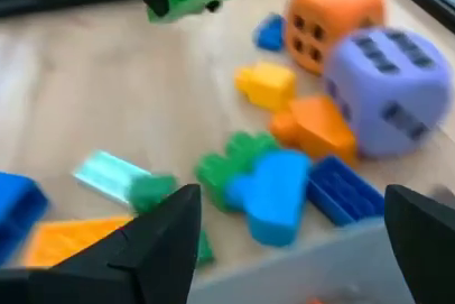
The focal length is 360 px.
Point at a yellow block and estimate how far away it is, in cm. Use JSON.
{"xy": [265, 80], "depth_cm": 34.2}
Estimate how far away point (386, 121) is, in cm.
27.3
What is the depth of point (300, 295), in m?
0.195
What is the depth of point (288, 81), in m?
0.339
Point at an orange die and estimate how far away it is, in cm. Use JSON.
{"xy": [337, 6], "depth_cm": 33.9}
